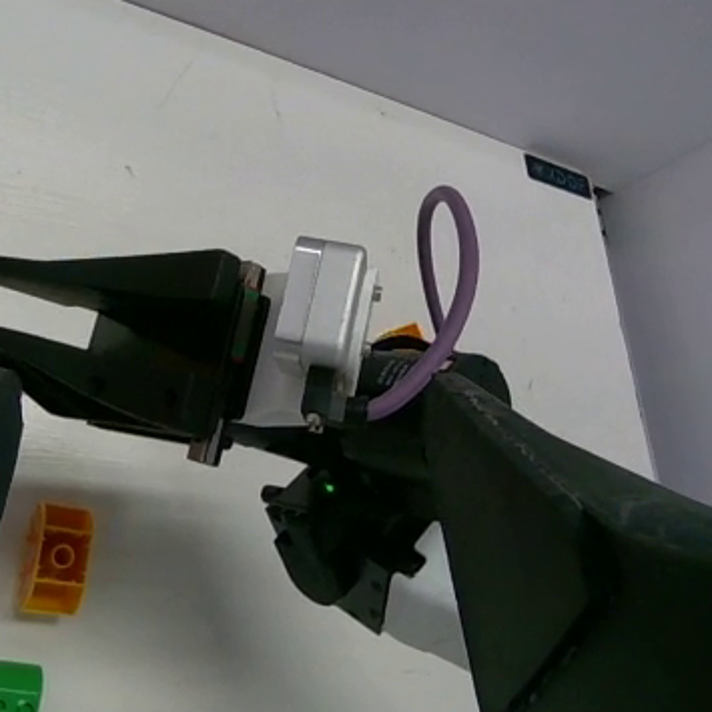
Q1. With a left-right mirroring error, which side of the gripper would the orange lego at (x=55, y=568) show up on in the camera image, right or left?
A1. Right.

Q2. Calling sorted(objects, key=lambda o: o.y) on pixel coordinates with y pointing down, which is first, the orange lego at (x=55, y=568) or the green lego at (x=15, y=684)?
A2. The orange lego.

